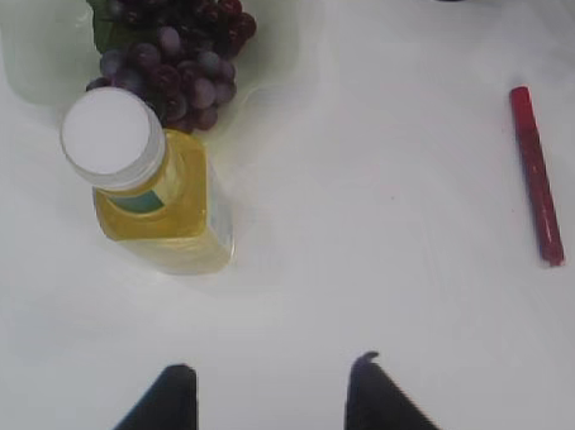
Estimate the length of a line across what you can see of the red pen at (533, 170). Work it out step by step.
True size ≈ 12.8 cm
Edges: (516, 88), (554, 266)
Size in the image = √((554 − 516)² + (266 − 88)²) = 182 px
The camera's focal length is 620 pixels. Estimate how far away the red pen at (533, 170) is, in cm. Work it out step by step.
Distance = focal length × true size ÷ size in the image = 620 × 12.8 ÷ 182 = 43.6 cm
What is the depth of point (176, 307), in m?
0.442
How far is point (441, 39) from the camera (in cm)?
46.6
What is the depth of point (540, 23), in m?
0.463
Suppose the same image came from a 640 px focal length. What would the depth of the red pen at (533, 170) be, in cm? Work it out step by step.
Distance = focal length × true size ÷ size in the image = 640 × 12.8 ÷ 182 = 45.0 cm
